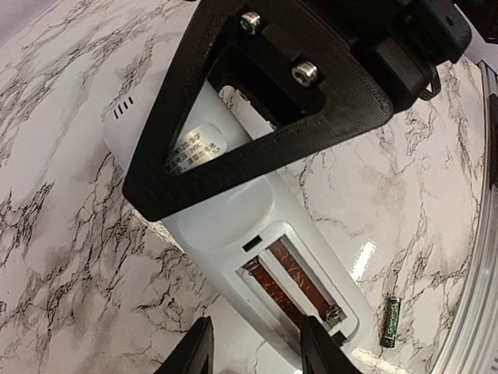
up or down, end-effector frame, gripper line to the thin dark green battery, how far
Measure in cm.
down 9.0 cm

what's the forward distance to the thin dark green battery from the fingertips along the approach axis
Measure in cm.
approx. 4.1 cm

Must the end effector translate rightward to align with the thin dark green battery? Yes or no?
yes

